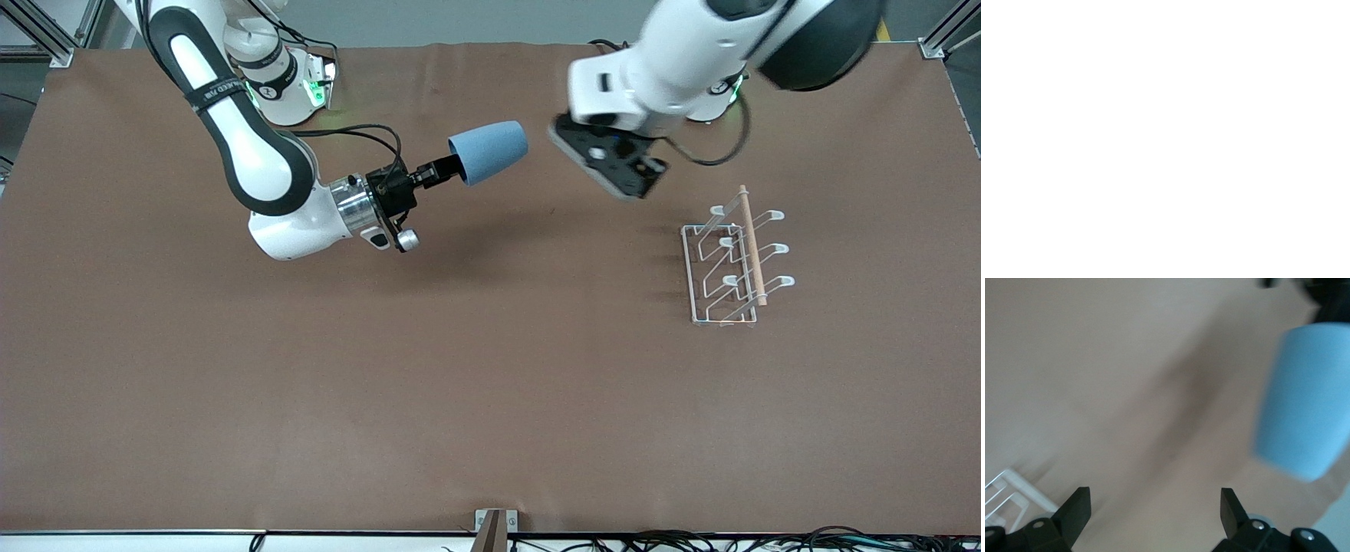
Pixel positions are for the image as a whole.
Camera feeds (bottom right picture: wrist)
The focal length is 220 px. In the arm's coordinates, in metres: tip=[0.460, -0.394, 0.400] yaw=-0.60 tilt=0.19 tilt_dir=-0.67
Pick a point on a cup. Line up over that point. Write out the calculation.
Cup: pixel (1304, 401)
Where the gripper would land: (1134, 426)
Gap right in the image ≈ 0.174 m
Gap up in the image ≈ 0.070 m
Image right, in the arm's axes = (cos(yaw), sin(yaw)) = (cos(-0.60), sin(-0.60)) = (0.825, -0.565)
Image up, in the arm's axes = (-sin(yaw), cos(yaw)) = (0.565, 0.825)
Move = gap right * image right + gap up * image up = 0.174 * (0.825, -0.565) + 0.070 * (0.565, 0.825) = (0.183, -0.041) m
Goal = tip + move = (0.460, -0.394) + (0.183, -0.041) = (0.643, -0.435) m
Distance to move = sqrt(0.183^2 + (-0.041)^2) = 0.188 m
Lined up to begin with (within 0.02 m)? 0.188 >= 0.02, so no
